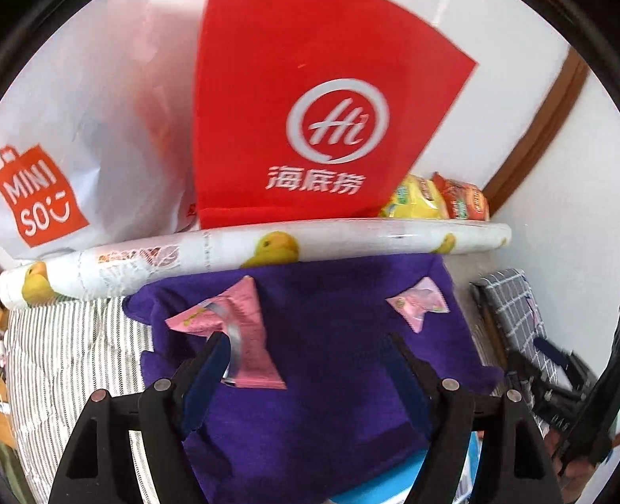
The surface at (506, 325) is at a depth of 10.9 inches.
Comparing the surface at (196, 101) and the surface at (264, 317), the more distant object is the surface at (264, 317).
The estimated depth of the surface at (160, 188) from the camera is 7.4 inches.
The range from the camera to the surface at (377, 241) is 10.1 inches.
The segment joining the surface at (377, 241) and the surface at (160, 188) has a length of 8.8 inches.
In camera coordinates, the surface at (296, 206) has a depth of 9.9 inches.
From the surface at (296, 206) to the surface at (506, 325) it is 14.2 inches.
